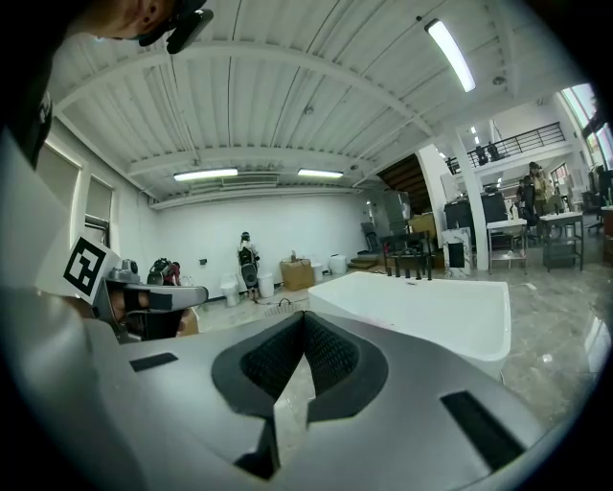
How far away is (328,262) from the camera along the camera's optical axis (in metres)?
4.553

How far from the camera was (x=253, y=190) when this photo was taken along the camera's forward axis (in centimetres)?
335.2

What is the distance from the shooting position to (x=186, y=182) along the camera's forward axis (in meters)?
2.643

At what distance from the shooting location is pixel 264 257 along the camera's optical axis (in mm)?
3802

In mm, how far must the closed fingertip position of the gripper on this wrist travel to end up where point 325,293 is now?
1411

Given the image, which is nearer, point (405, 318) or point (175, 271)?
point (405, 318)

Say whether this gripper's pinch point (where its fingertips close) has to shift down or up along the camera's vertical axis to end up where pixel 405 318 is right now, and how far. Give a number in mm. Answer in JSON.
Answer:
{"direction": "down", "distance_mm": 639}

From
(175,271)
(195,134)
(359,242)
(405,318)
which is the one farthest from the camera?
(359,242)

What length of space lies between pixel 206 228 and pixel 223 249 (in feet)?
2.323

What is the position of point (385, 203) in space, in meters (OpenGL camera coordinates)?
(2.271, 1.137, -3.803)

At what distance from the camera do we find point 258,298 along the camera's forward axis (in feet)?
10.129

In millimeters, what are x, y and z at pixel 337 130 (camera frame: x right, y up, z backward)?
(567, 2047, -2231)

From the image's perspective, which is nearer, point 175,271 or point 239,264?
point 175,271

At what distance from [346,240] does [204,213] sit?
4393 mm

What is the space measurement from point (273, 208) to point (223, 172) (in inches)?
72.91

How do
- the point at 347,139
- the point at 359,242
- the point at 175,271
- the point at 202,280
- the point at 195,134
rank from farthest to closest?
the point at 359,242 > the point at 202,280 > the point at 347,139 > the point at 175,271 > the point at 195,134

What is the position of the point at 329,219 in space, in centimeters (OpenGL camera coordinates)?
(77.8, 80.3, -474.0)

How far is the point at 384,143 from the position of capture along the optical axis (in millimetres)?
2690

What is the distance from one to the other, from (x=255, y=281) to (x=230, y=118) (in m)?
3.047

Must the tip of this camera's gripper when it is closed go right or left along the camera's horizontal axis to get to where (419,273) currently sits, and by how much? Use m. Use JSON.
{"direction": "right", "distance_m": 0.978}

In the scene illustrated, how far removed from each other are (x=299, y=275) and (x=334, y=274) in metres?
1.337

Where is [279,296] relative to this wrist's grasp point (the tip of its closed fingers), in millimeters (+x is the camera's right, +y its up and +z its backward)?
(-588, -1113, -2927)

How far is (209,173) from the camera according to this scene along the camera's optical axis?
2.176 m

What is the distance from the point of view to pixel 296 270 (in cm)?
326.5

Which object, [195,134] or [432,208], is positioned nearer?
[195,134]

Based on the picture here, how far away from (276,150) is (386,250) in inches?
158.25

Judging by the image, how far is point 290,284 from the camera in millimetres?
3275
